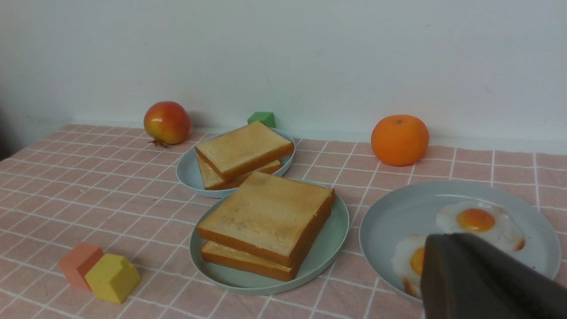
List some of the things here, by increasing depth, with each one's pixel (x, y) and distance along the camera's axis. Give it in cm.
- fried egg: [407, 261]; 39.9 cm
- yellow block: [112, 278]; 41.4 cm
- fried egg: [492, 223]; 42.1 cm
- toast slice: [278, 220]; 43.3 cm
- orange block: [75, 266]; 43.6 cm
- gray plate: [326, 247]; 44.1 cm
- toast slice: [212, 252]; 44.3 cm
- gray plate: [404, 212]; 46.9 cm
- orange fruit: [398, 140]; 52.8 cm
- toast slice: [211, 180]; 56.9 cm
- toast slice: [242, 150]; 59.2 cm
- gray plate: [188, 173]; 62.6 cm
- green block: [267, 118]; 68.0 cm
- orange fruit: [168, 122]; 69.6 cm

